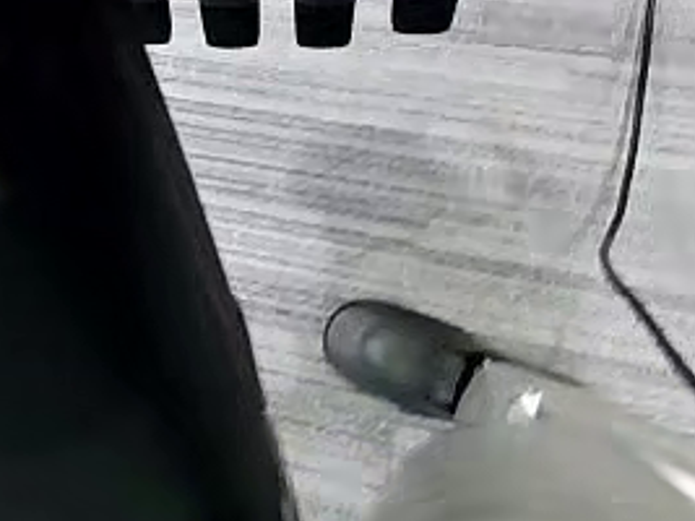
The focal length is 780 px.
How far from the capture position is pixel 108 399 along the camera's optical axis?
0.218ft

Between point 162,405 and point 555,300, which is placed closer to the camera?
point 162,405

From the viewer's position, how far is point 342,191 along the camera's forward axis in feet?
2.088

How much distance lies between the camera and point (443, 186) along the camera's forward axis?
0.629m

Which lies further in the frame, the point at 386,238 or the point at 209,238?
the point at 386,238

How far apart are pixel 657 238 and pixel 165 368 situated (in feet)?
1.968

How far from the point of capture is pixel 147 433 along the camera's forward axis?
0.070m

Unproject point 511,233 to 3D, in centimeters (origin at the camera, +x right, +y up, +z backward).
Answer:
(12.6, 2.3, -62.3)

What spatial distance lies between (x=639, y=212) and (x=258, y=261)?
0.296 m

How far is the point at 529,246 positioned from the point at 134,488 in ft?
1.879

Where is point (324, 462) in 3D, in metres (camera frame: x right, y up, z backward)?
(-0.020, -0.156, -0.625)

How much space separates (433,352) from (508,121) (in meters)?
0.193

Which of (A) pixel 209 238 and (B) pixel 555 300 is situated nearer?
(A) pixel 209 238

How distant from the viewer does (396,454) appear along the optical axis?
620mm

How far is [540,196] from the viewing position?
2.044 ft

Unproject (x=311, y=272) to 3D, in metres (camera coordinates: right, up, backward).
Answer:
(-0.031, -0.009, -0.635)

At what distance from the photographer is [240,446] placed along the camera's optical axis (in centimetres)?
7.9

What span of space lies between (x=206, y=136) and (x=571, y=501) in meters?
0.574

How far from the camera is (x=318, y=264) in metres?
0.635

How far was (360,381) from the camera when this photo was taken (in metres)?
0.610
